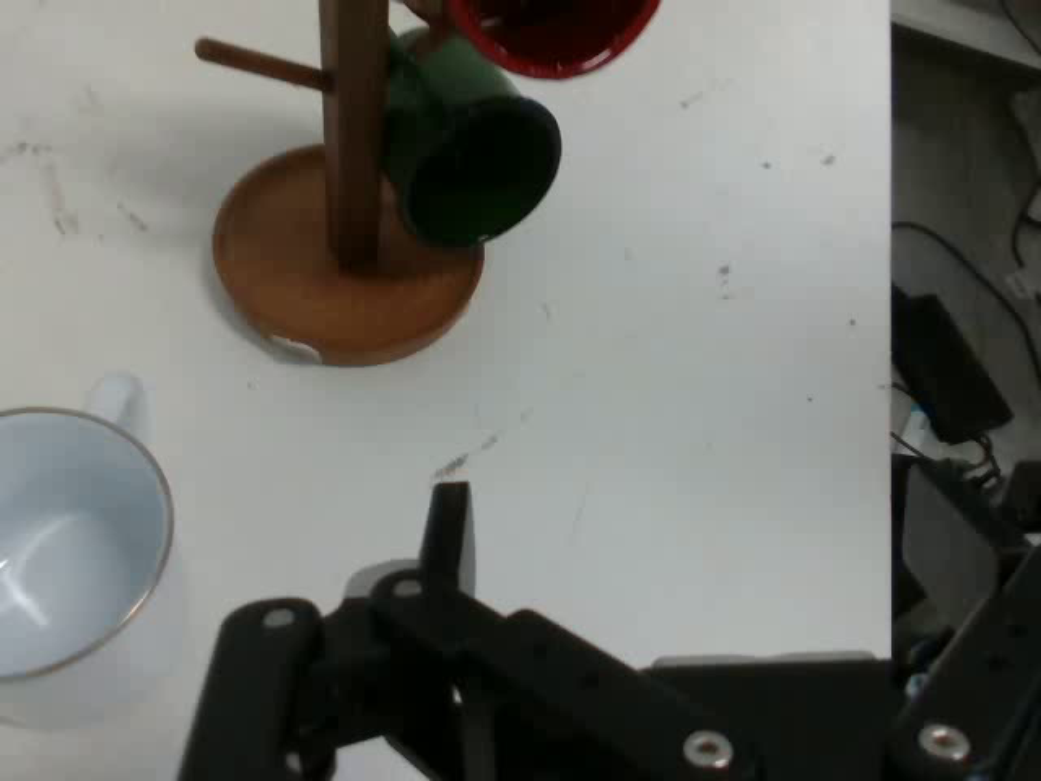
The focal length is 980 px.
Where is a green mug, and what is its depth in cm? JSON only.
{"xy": [472, 150], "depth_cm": 51.4}
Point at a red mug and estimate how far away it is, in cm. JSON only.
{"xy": [540, 39], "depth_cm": 38.6}
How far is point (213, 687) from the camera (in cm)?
11.7
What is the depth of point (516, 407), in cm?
53.0
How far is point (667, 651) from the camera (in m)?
0.490
